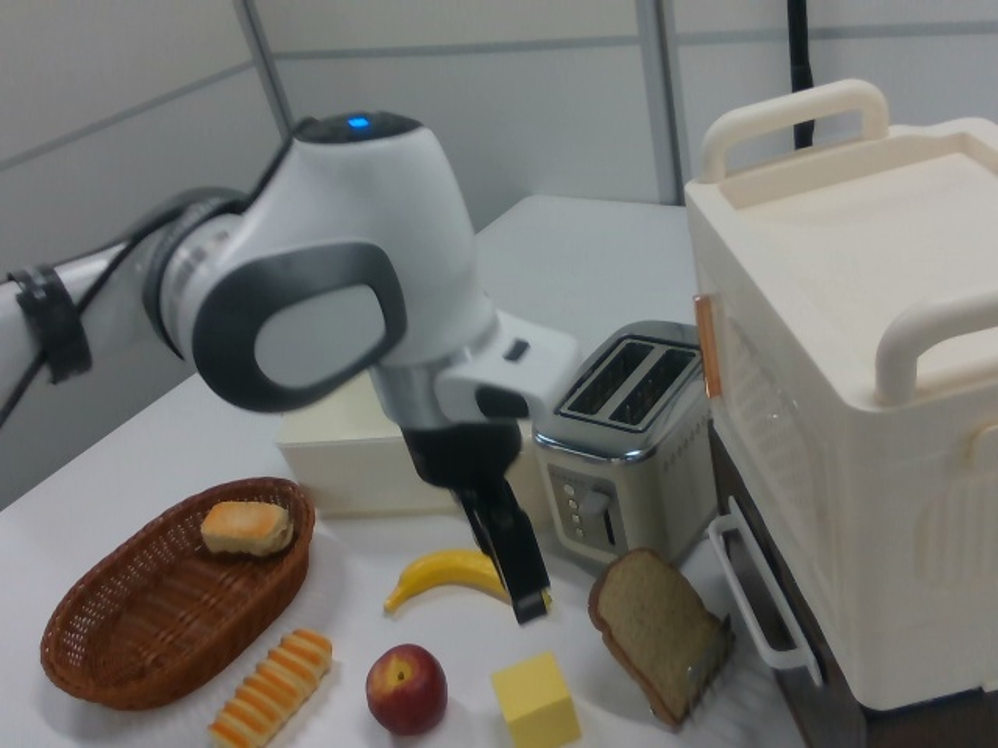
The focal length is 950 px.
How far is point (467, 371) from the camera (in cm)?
54.5
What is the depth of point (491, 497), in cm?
60.9
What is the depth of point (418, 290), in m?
0.520
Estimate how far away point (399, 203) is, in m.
0.496
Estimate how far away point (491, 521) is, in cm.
61.2
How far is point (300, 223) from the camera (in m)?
0.484
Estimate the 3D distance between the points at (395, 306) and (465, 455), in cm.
12.4
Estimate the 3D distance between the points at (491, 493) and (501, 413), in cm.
7.7
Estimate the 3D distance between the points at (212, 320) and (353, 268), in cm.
7.4
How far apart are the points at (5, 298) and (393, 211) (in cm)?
22.0
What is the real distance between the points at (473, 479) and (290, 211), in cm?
20.9
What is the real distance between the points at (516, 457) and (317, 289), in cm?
19.7
